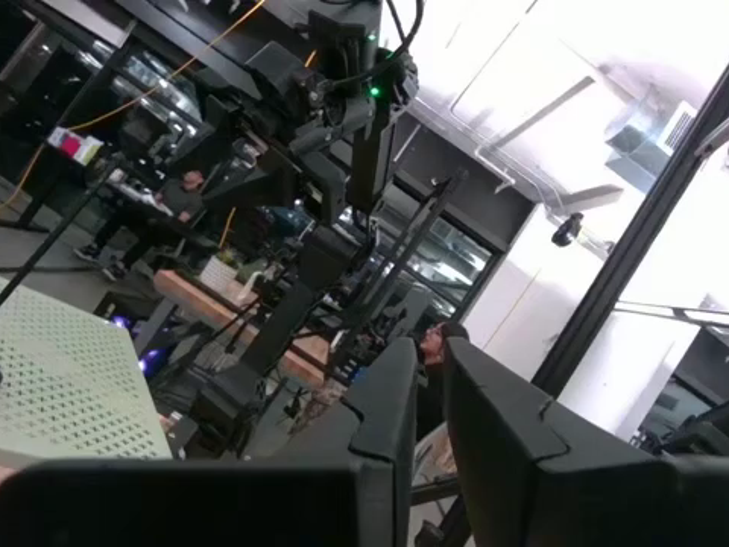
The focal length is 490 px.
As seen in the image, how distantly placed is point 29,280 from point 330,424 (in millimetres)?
3771

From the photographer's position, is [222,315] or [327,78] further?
[222,315]

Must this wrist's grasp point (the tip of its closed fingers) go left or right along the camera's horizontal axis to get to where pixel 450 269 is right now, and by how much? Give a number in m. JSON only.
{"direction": "right", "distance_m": 0.776}

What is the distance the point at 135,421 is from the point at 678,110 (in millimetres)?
2887

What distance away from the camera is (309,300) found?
2.320 ft

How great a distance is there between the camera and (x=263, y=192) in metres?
0.480

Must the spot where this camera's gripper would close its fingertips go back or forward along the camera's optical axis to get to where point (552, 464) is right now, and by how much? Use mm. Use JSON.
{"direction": "back", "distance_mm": 53}

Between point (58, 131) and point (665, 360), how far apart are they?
4691 millimetres

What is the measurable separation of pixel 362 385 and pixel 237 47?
5252 mm

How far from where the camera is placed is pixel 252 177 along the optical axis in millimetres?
470

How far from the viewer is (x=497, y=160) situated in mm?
3895

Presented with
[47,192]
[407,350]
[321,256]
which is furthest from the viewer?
[47,192]

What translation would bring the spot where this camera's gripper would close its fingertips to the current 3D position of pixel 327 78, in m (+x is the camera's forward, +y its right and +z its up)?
(0.382, -0.052, 0.214)

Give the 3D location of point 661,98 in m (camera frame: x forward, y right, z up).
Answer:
(2.497, 1.559, 0.921)

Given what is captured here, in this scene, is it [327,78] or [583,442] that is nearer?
[583,442]

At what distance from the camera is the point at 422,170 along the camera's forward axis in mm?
4518

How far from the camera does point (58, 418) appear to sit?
15.30 inches

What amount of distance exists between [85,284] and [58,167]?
4.147 ft

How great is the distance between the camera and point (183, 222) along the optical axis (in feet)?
13.826

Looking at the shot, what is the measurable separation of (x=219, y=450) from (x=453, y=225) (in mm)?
4090

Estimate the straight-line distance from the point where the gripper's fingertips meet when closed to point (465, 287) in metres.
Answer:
4.479

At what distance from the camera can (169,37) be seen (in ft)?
15.259

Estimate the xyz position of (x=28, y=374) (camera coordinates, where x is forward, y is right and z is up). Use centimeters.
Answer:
(42.1, -28.2, -8.5)

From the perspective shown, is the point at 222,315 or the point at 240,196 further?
the point at 222,315

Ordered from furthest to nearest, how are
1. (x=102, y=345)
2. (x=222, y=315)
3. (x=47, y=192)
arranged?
1. (x=47, y=192)
2. (x=222, y=315)
3. (x=102, y=345)

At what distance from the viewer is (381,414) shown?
0.070 meters

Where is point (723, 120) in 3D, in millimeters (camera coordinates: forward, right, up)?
(561, 427, 182)
